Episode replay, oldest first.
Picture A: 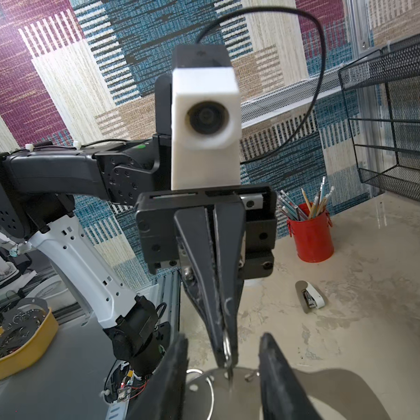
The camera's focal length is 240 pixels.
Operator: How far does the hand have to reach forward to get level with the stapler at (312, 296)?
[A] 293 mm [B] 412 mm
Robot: A
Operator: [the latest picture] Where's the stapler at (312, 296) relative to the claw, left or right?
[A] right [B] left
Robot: A
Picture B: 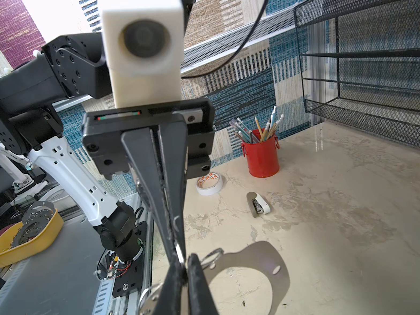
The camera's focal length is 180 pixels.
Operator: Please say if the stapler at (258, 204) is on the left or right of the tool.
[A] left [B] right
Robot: B
